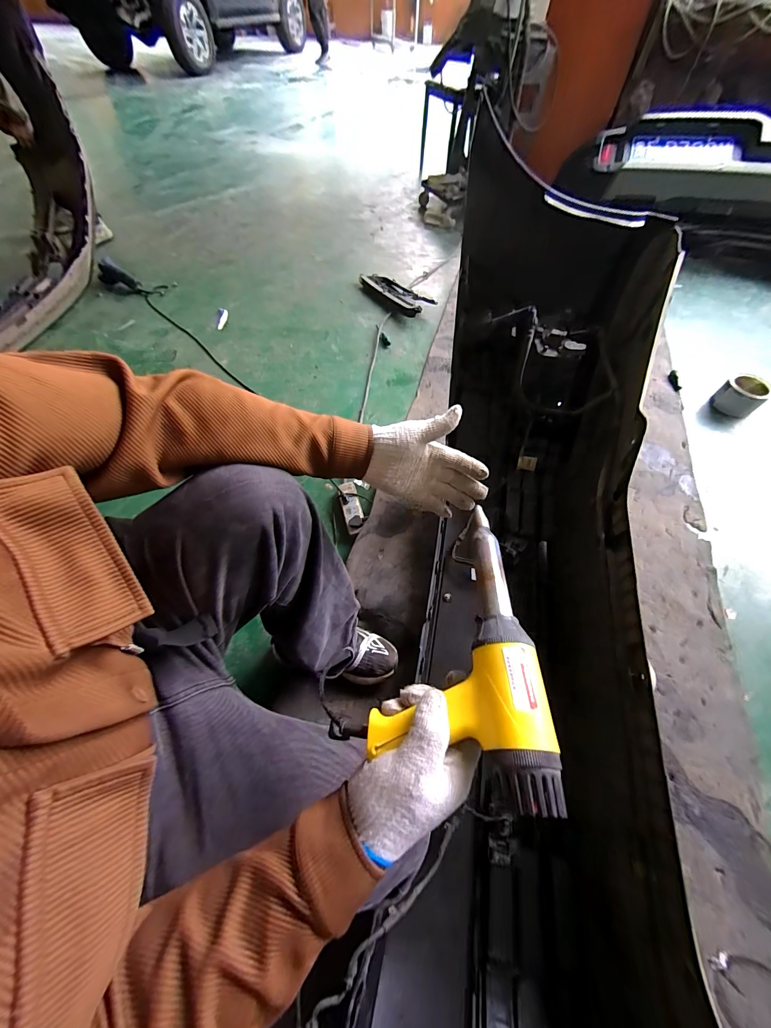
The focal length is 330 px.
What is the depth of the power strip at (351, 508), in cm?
94.9
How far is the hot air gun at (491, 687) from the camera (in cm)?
34.5
